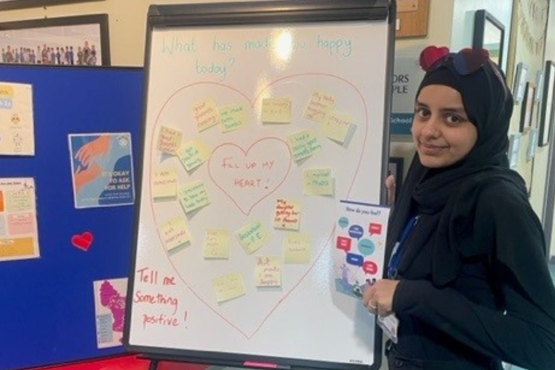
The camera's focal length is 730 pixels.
> Let me know the depth of the yellow sticky note at (252, 236). Use a full sentence.
From where the picture was taken, the yellow sticky note at (252, 236) is about 1.75 meters away.
> Tell me how far into the scene the sunglasses on head sits, measured from the camera. Use a full sentence.
The distance from the camera to the sunglasses on head is 1.55 meters.
> What distance is the spot at (14, 28) from the camera at? Use a full sentence.
The estimated depth of the spot at (14, 28) from the camera is 2.61 meters.
> Distance between the green sticky note at (303, 144) and the sunglasses on head at (458, 60) please
Use a full sentence.
Taking depth into account, the green sticky note at (303, 144) and the sunglasses on head at (458, 60) are 0.40 meters apart.
